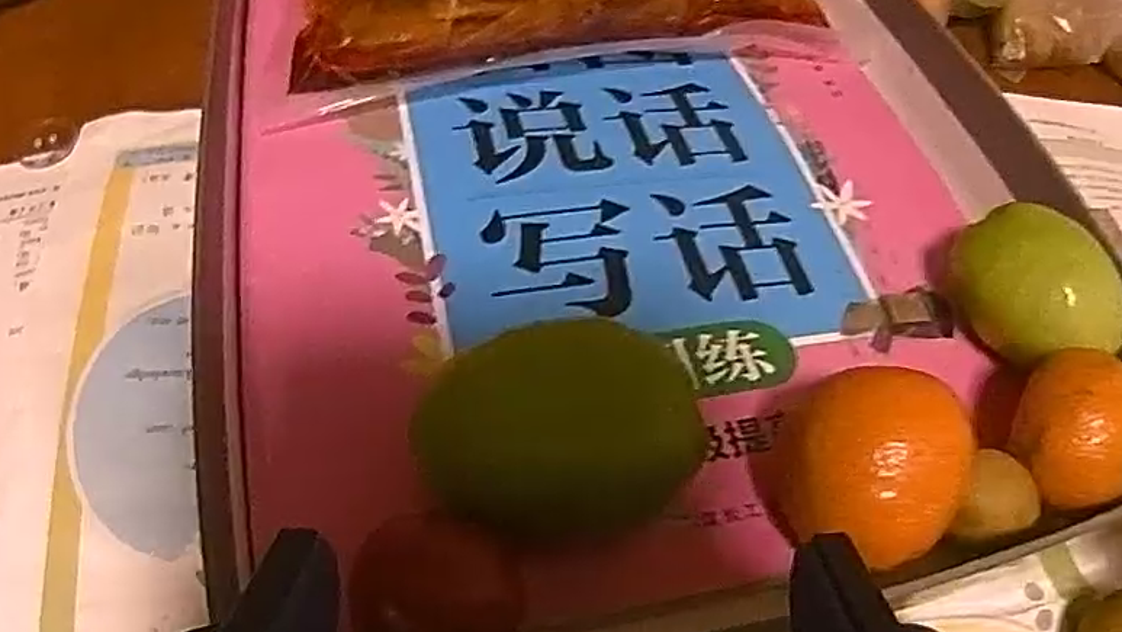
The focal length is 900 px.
1. If the gripper drifted off the dark red fruit at (440, 593) and ended up over the small yellowish fruit at (994, 494), which way did it drift, right or left?
right
2. Would moving the pale green apple a bit to the left, as the camera sees it, bring it sideways closer to the dark red fruit at (440, 593)?
yes
3. To push the small yellowish fruit at (994, 494) off the farther of the photo's left and right edges, which side of it do I poke, left or right?
right
4. If motion from the dark green round fruit at (556, 426)'s position to the pale green apple's position continued one more equal step, would it end up to the left or right of the pale green apple?
right
